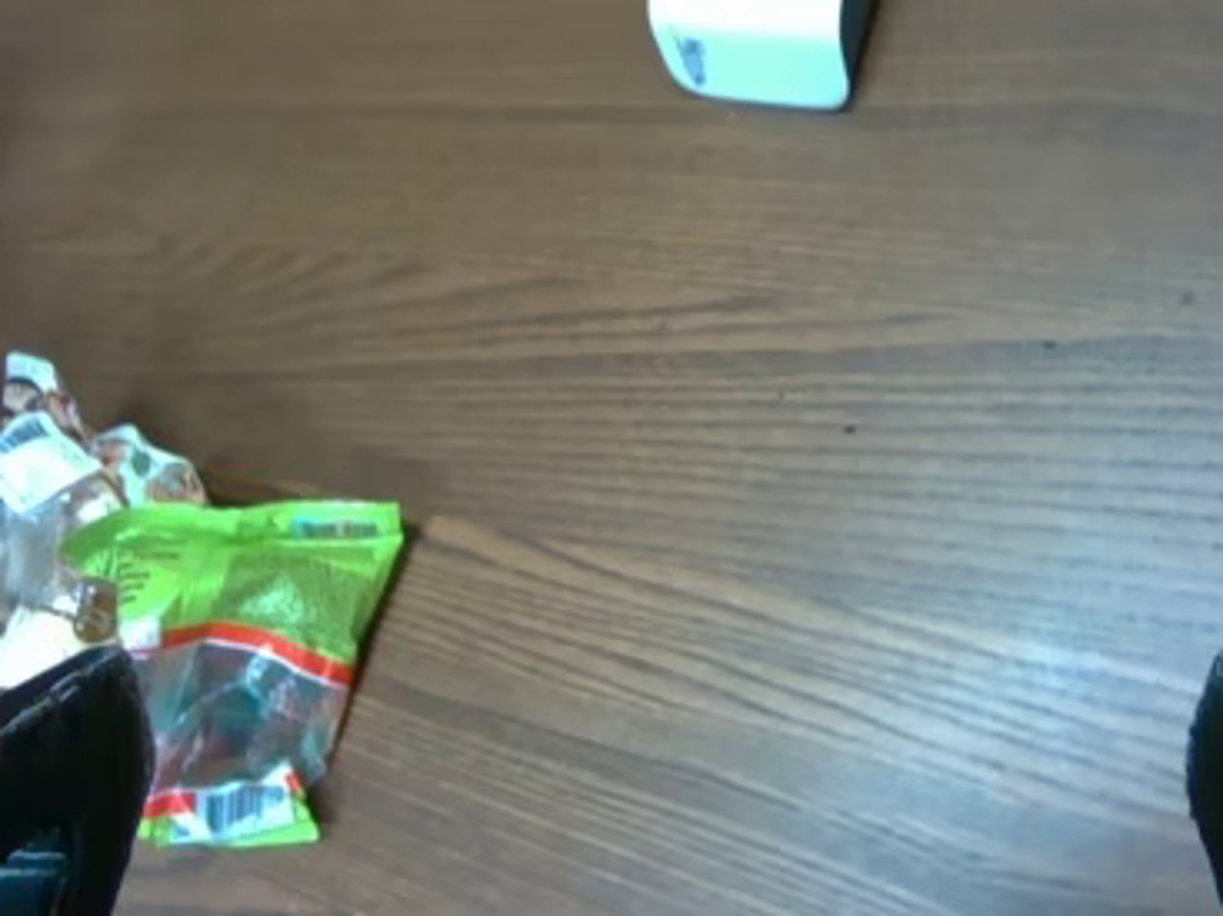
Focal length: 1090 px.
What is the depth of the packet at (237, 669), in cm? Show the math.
True span ≈ 13.8 cm
Edge pixels: (232, 510), (244, 843)
Span in pixels = sqrt((244 - 232)^2 + (843 - 510)^2) = 333 px
Depth = focal length * true span / span in pixels = 1090 * 13.8 / 333 = 45.2 cm
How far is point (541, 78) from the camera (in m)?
0.564
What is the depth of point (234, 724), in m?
0.452
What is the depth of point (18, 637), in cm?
50.4
